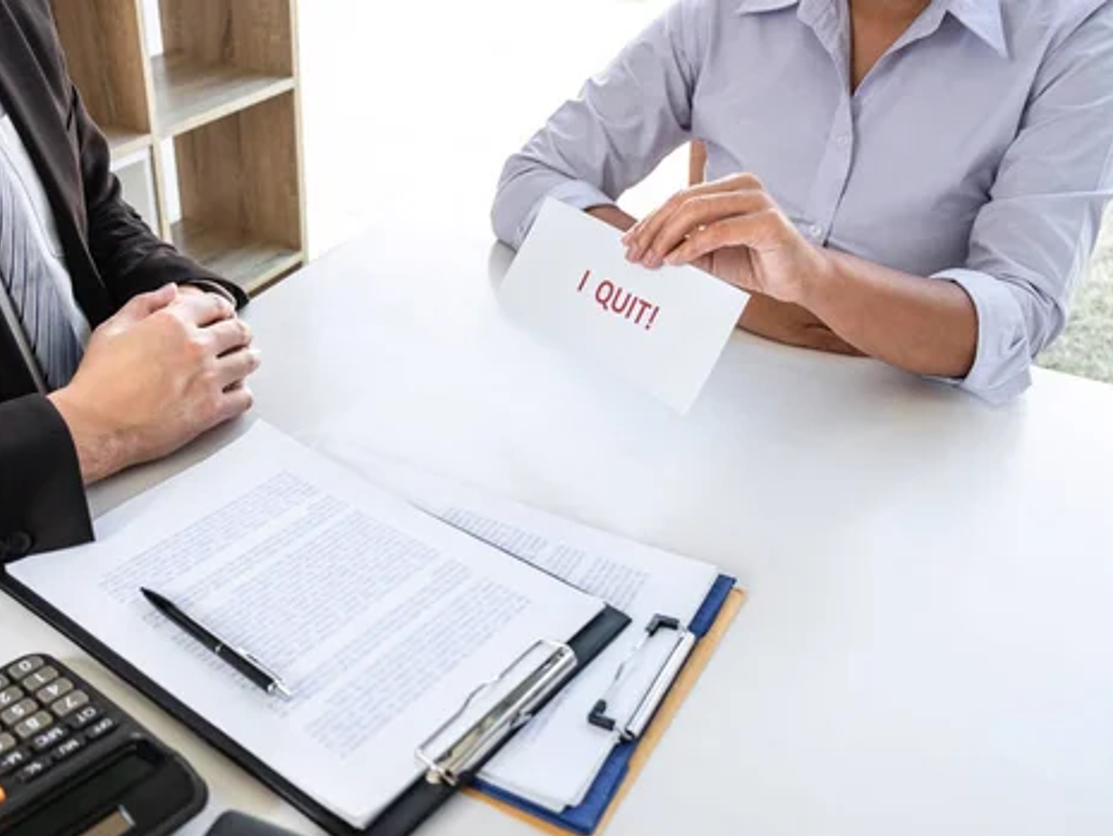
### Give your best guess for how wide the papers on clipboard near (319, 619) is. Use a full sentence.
From the image, the width of the papers on clipboard near (319, 619) is estimated at 18.5 cm.

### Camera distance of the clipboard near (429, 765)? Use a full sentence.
Looking through the camera, the clipboard near (429, 765) is about 84.1 cm away.

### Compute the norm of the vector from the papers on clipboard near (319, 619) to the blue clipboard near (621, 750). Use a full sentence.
Taking depth into account, the papers on clipboard near (319, 619) and the blue clipboard near (621, 750) are 19.9 cm apart.

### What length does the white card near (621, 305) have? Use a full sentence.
In real life, the white card near (621, 305) is about 17.0 cm long.

